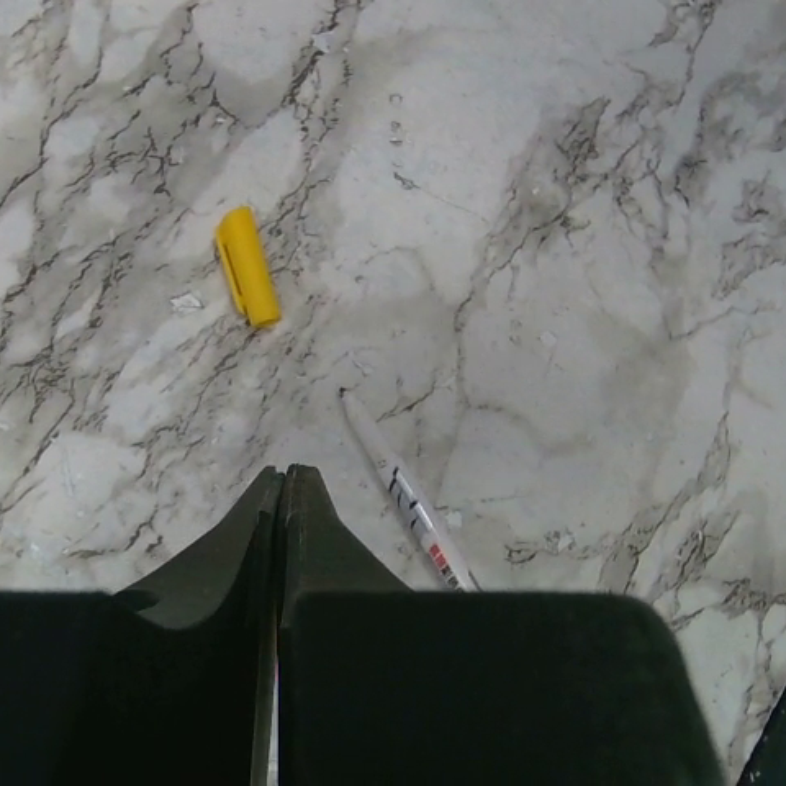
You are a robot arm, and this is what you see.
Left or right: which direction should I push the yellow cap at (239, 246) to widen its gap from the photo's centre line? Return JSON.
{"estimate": "left"}
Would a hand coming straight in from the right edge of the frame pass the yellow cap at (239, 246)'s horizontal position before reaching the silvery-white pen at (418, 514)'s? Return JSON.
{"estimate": "no"}
